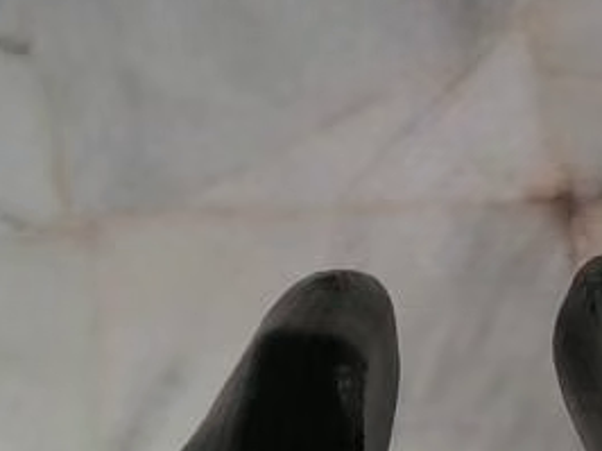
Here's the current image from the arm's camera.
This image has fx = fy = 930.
Depth reading at pixel (594, 322), in millimetres? Number only.
86
How far does the camera sit from pixel (184, 279), in millimetres? Number only.
724
For this image, determine the depth of pixel (569, 78). Report lengths in millimetres. Number only.
686
Could you estimate how far pixel (277, 53) is from the camera, in millimetres? Number only.
749
How far back from the lens is pixel (308, 245), in millimetres? Number only.
708
